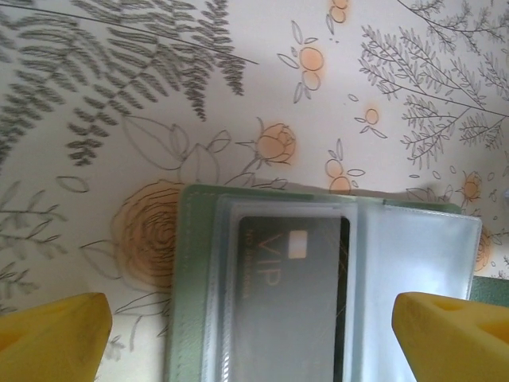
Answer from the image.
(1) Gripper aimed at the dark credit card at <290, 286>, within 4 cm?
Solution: Yes.
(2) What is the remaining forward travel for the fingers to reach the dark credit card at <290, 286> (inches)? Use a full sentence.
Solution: The fingertips would draw even with the dark credit card at <290, 286> after a forward move of 0.9 in.
